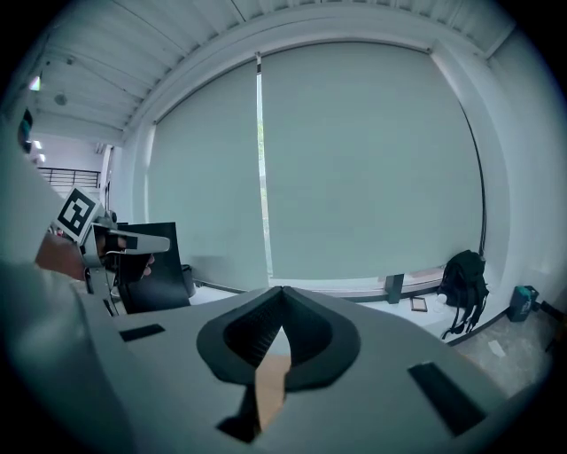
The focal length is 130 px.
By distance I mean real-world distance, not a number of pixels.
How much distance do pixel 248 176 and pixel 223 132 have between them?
452 mm

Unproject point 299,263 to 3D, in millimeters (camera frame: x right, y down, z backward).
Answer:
(80, 232, -770)

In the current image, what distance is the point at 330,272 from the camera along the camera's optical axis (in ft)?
2.39

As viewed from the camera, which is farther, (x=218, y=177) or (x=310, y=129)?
(x=218, y=177)

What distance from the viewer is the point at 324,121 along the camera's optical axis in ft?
2.18

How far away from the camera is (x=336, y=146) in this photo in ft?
2.18

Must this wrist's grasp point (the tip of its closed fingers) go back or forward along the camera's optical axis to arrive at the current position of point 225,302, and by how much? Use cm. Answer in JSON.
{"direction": "back", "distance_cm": 2.9}

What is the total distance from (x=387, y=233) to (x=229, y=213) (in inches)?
38.33

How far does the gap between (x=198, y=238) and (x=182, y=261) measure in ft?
1.13

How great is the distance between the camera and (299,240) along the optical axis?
0.76 metres

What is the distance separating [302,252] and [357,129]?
783 mm

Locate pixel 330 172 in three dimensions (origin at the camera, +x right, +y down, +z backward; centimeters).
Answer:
(24.4, -28.5, -68.8)

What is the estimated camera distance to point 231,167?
2.754ft

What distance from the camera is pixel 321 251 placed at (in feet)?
2.41

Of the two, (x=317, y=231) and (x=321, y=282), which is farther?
(x=321, y=282)

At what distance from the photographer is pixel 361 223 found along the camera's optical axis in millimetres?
669

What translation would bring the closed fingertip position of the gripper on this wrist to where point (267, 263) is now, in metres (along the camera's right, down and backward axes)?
(-0.102, 0.195, -0.716)

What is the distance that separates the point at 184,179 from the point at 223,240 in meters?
0.67

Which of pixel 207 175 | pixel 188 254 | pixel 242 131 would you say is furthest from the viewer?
pixel 188 254

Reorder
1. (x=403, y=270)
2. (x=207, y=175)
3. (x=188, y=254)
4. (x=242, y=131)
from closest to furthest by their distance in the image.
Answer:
1. (x=403, y=270)
2. (x=242, y=131)
3. (x=207, y=175)
4. (x=188, y=254)

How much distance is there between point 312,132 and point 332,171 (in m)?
0.27

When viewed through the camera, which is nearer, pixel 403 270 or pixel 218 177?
pixel 403 270

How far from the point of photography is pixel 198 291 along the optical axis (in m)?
0.99

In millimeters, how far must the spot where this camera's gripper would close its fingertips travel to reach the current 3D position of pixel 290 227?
664

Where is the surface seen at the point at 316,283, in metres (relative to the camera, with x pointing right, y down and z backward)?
(0.230, 0.432, -0.925)

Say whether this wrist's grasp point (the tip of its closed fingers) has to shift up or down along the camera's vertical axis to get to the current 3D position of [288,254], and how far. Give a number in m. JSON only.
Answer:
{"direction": "down", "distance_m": 0.128}

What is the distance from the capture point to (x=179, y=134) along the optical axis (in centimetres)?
97.3
